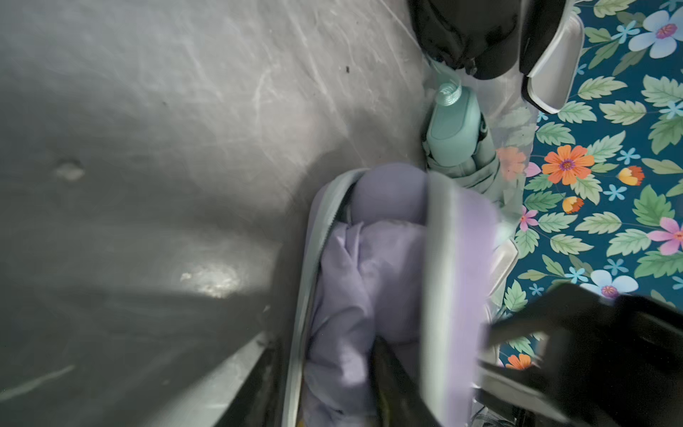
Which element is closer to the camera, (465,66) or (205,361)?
(205,361)

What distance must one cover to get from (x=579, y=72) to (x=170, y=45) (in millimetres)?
852

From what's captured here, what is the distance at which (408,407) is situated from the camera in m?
0.061

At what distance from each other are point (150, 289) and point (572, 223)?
2.664 ft

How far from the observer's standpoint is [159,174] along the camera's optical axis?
0.071 metres

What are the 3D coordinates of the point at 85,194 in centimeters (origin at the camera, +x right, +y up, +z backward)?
(-6.3, 0.5, -6.1)

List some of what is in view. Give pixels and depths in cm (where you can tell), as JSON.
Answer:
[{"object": "lavender umbrella", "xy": [363, 280], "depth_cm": 8.8}, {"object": "part-open lavender sleeve", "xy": [461, 280]}]

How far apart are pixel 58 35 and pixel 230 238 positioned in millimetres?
63

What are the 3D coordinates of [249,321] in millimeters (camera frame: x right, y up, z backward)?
(-34, -41, -99)

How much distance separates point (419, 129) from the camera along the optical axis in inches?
6.84

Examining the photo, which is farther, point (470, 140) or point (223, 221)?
point (470, 140)

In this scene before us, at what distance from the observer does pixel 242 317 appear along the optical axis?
97 millimetres

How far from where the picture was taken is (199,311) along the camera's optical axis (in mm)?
85

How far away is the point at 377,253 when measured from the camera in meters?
0.088

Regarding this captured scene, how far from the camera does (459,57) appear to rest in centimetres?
14.7

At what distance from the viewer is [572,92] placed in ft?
1.888

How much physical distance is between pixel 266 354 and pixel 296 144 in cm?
7.6

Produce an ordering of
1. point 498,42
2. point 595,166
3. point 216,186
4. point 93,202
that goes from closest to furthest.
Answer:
point 93,202
point 216,186
point 498,42
point 595,166
